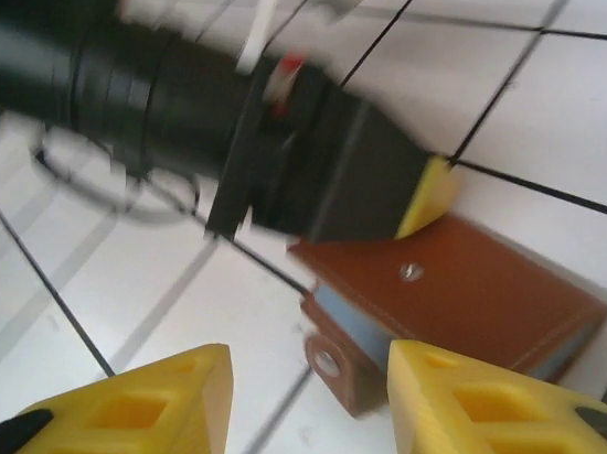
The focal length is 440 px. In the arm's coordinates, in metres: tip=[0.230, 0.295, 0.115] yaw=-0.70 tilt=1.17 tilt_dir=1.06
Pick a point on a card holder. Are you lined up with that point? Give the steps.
Card holder: pixel (478, 293)
Going straight down, the gripper lands at: (419, 442)
Error right in the image ≈ 0.036 m
Error up in the image ≈ 0.036 m
Image right, in the arm's axes = (cos(yaw), sin(yaw)) = (cos(-0.70), sin(-0.70)) = (0.765, -0.644)
Image up, in the arm's axes = (-sin(yaw), cos(yaw)) = (0.644, 0.765)
Move = error right * image right + error up * image up = 0.036 * (0.765, -0.644) + 0.036 * (0.644, 0.765) = (0.051, 0.004) m
Target = tip + move = (0.230, 0.295) + (0.051, 0.004) = (0.281, 0.299) m
Length of the move = sqrt(0.051^2 + 0.004^2) = 0.051 m
Lined up (within 0.02 m)? 0.051 >= 0.02, so no
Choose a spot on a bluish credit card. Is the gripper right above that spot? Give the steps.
Bluish credit card: pixel (373, 326)
Going straight down, the gripper lands at: (419, 442)
Error right in the image ≈ 0.001 m
Error up in the image ≈ 0.028 m
Image right, in the arm's axes = (cos(yaw), sin(yaw)) = (cos(-0.70), sin(-0.70)) = (0.765, -0.644)
Image up, in the arm's axes = (-sin(yaw), cos(yaw)) = (0.644, 0.765)
Move = error right * image right + error up * image up = 0.001 * (0.765, -0.644) + 0.028 * (0.644, 0.765) = (0.019, 0.021) m
Target = tip + move = (0.230, 0.295) + (0.019, 0.021) = (0.249, 0.316) m
Length of the move = sqrt(0.019^2 + 0.021^2) = 0.028 m
Lined up (within 0.02 m)? 0.028 >= 0.02, so no
